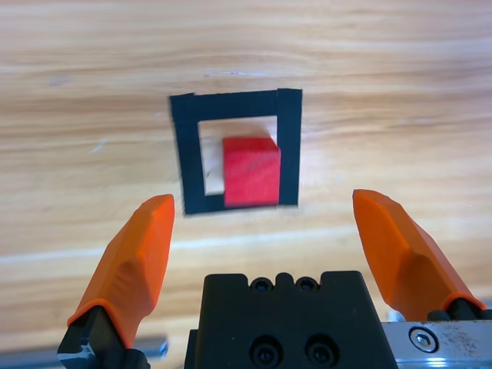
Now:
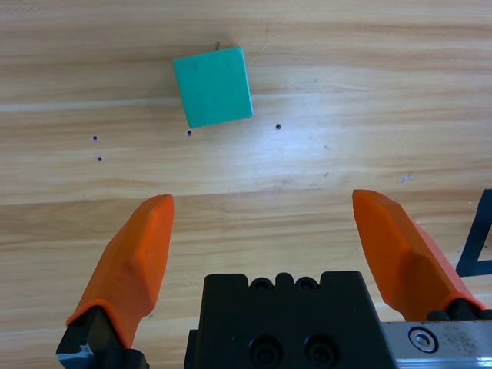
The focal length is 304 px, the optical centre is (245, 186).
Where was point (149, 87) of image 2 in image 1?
out of view
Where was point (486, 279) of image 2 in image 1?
[229, 218]
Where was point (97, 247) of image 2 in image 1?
out of view
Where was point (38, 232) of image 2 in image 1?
out of view
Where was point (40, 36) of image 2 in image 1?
out of view
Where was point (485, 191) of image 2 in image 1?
[171, 97]
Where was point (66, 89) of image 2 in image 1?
out of view
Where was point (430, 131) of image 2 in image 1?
[61, 16]
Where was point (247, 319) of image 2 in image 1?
on the gripper
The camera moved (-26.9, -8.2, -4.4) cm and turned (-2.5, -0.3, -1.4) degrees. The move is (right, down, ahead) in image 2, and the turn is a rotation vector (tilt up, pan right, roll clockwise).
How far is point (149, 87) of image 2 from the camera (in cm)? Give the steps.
Same point in image 1: out of view, so can't triangulate
Depth by eye: about 21.1 cm
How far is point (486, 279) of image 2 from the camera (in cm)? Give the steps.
Same point in image 1: (229, 218)
Lens distortion: small
Corrected for the turn = (229, 218) rotated by (2.5, 0.3, 1.4) degrees = (230, 204)
Parallax in x = 230 - 486 = -256 px
Pixels from centre = 230 - 245 = -15 px
Depth = (focal length * move right - pixels from centre * move ahead) / parallax = (304 * (-26.9) - (-15) * (-4.4)) / (-256) = (-8177.6 - 66) / (-256) = -8243.6 / (-256) = 32.2 cm
